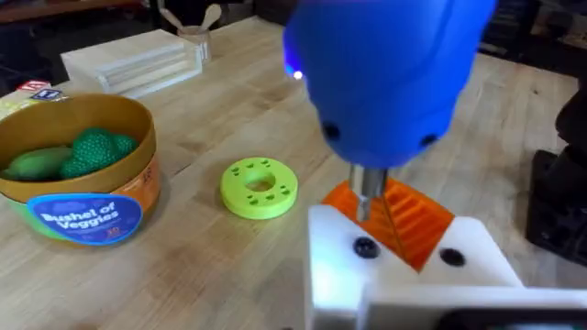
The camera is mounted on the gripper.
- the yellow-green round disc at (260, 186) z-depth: 39.2 centimeters
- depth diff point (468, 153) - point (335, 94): 40.3 centimeters
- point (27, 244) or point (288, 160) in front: point (27, 244)
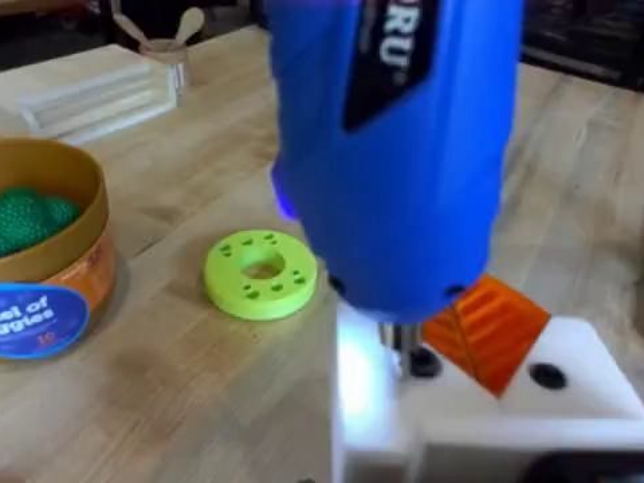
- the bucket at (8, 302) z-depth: 26.8 centimeters
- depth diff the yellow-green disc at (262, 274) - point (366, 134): 29.8 centimeters
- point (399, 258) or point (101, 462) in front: point (399, 258)
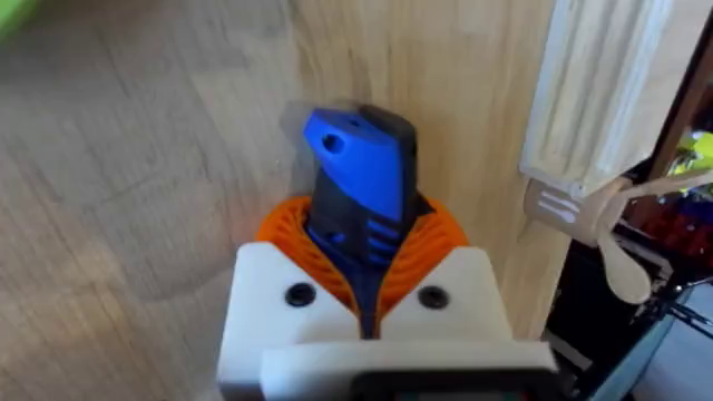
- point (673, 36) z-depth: 26.3 centimeters
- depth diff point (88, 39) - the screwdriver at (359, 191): -5.2 centimeters
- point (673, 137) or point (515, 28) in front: point (515, 28)
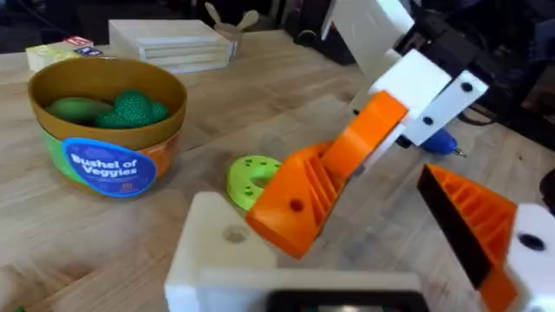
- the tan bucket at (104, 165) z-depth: 28.4 centimeters
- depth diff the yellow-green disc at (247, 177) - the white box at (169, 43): -17.3 centimeters
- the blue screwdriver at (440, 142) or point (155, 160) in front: point (155, 160)
